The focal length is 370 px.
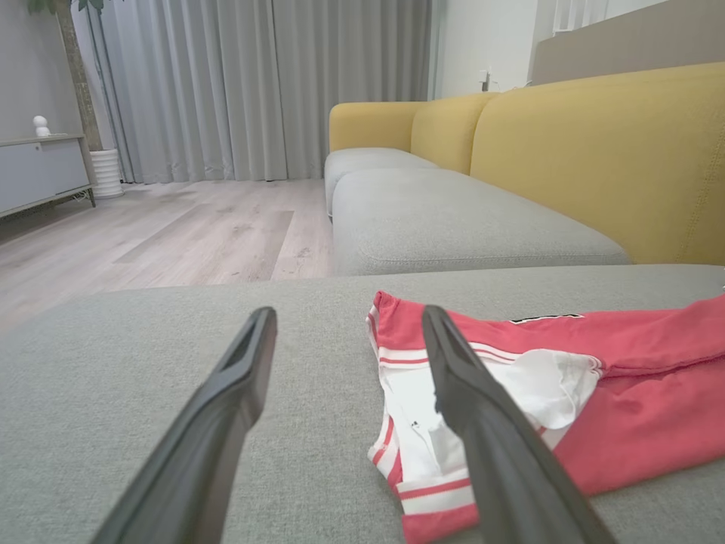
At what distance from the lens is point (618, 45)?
4.051 ft

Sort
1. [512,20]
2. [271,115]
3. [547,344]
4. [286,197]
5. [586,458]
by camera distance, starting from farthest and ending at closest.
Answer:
[271,115] → [286,197] → [512,20] → [547,344] → [586,458]

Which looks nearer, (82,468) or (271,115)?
(82,468)

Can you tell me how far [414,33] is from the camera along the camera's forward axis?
3.342 metres

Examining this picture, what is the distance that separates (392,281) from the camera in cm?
46.7

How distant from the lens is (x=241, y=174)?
3.617 metres

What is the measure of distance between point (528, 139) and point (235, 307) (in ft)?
3.682

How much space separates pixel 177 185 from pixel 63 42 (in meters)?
1.288

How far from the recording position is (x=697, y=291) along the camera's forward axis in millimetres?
438

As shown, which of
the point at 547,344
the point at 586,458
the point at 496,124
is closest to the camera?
the point at 586,458

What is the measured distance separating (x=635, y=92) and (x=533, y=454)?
100.4 centimetres

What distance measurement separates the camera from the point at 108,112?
10.719 ft

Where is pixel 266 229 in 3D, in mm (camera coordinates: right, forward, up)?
(-524, 2027, 234)

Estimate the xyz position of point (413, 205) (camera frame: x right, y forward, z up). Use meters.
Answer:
(0.125, 0.907, 0.161)

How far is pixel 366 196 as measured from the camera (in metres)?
1.066

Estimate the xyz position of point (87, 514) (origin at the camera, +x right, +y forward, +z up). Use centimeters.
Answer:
(-15.0, 18.2, -13.2)

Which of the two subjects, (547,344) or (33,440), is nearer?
(33,440)

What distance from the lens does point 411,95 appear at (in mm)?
3523

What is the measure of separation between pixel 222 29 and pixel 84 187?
1.811m

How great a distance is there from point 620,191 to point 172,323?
0.891 m

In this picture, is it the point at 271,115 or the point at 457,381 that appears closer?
the point at 457,381

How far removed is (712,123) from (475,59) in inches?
81.30

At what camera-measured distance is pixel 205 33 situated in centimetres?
318.7
